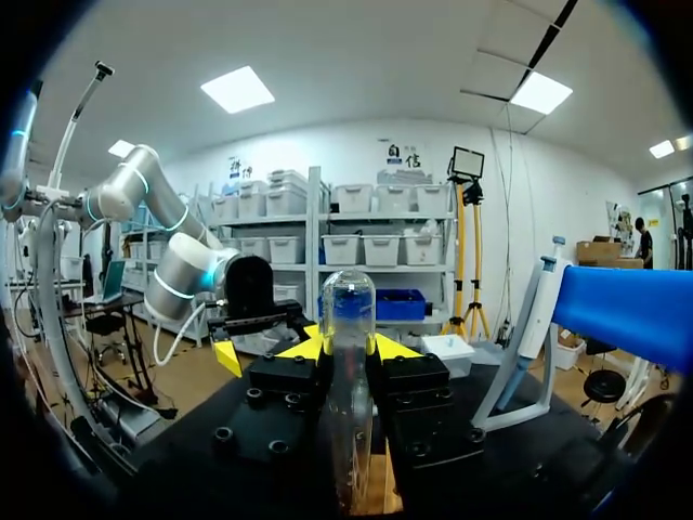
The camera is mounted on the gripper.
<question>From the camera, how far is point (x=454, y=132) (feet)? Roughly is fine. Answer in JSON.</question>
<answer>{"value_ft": 7}</answer>
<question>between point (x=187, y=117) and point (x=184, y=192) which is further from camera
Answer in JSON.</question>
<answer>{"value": "point (x=184, y=192)"}</answer>
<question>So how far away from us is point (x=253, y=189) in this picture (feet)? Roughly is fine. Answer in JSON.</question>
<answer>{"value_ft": 6}</answer>
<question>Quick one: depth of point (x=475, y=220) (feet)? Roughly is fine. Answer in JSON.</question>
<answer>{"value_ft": 6}</answer>
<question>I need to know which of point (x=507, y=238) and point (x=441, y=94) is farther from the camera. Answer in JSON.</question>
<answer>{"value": "point (x=507, y=238)"}</answer>
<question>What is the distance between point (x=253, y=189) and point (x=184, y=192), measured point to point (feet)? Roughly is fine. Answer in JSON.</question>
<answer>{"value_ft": 6}</answer>
